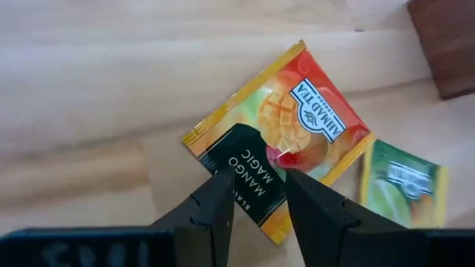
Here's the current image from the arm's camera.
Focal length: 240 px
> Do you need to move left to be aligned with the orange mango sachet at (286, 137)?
No.
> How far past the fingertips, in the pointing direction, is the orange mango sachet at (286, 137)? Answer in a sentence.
Ignoring sideways offset, the orange mango sachet at (286, 137) is ahead of the fingertips along the gripper's axis by 0.013 m.
